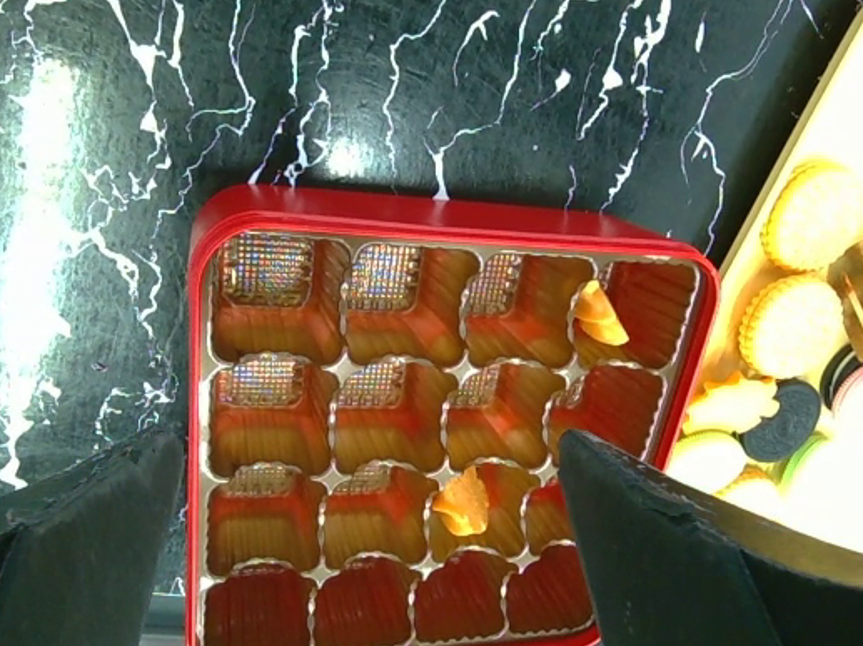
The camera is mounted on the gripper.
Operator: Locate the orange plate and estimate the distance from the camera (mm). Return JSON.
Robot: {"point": null, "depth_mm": null}
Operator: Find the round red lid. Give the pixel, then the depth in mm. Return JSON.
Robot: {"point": null, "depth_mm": null}
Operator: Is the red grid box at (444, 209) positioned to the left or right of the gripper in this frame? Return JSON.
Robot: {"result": "right"}
